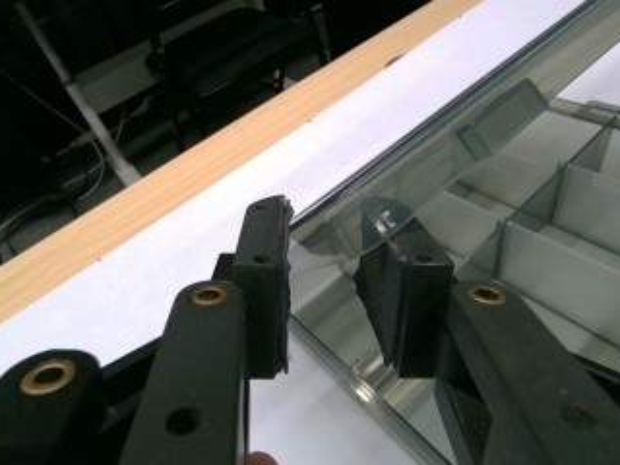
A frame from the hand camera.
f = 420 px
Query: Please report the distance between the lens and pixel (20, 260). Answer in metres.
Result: 0.343
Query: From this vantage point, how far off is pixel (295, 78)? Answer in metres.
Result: 1.807
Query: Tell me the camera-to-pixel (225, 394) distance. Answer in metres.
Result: 0.052
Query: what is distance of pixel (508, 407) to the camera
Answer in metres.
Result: 0.052
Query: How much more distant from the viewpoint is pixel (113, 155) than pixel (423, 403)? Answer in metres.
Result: 1.341
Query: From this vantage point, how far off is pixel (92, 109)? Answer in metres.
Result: 1.386
